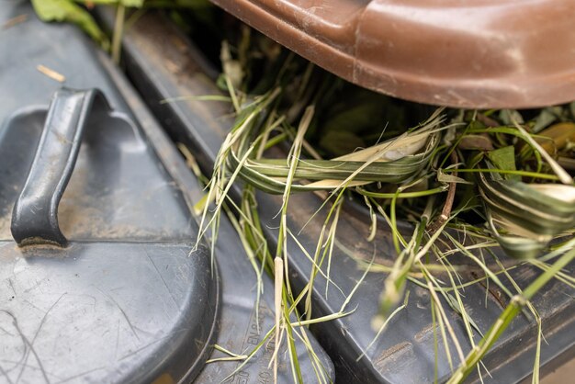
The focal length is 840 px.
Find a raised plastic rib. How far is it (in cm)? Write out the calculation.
Location: (53, 165)
Opposite edges: (26, 244), (81, 90)
Apparent span = √((81 - 26)² + (244 - 90)²) = 164 px
True span ≈ 11.4 cm
Distance = focal length · true span / apparent span = 840 · 11.4 / 164 = 58.4 cm
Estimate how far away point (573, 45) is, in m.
0.49
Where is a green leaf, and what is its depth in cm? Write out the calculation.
Location: (504, 160)
Opposite edges: (496, 150), (518, 178)
Apparent span = √((518 - 496)² + (178 - 150)²) = 36 px
True span ≈ 2.5 cm
Distance = focal length · true span / apparent span = 840 · 2.5 / 36 = 58.3 cm
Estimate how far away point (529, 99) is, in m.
0.49
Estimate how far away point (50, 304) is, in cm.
54.3
